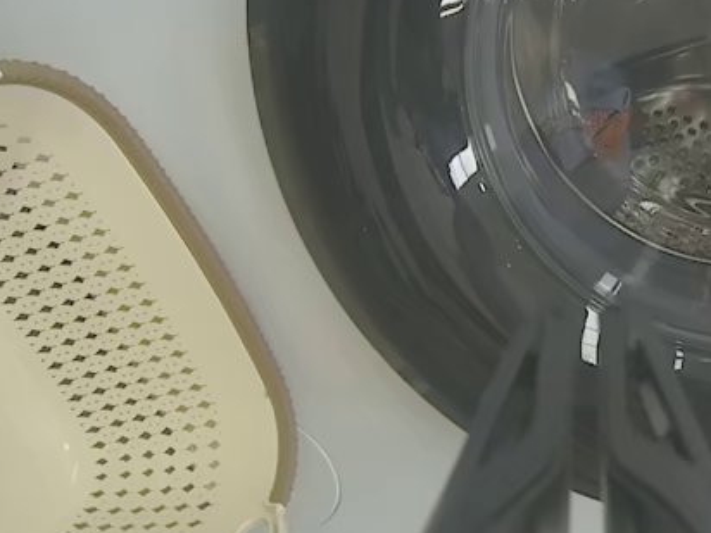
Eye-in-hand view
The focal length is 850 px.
I want the one farther from the camera, the surface at (90, 344) or the surface at (335, 273).
surface at (90, 344)
Who's farther from the camera here, the surface at (35, 404) or the surface at (597, 75)?
surface at (35, 404)
Please report the distance between the lens and the surface at (2, 302). Report lengths in cm. Leave out the unit.
56.8
distance camera the surface at (111, 119)
Report lengths in cm. Leave out the unit.
49.3
Say the depth of the surface at (668, 88). Report lengths in cm. Leave out the unit.
42.9
Determine the distance from the surface at (2, 302) to the surface at (35, 404). Report lengths in cm. Leave out the unit.
6.6
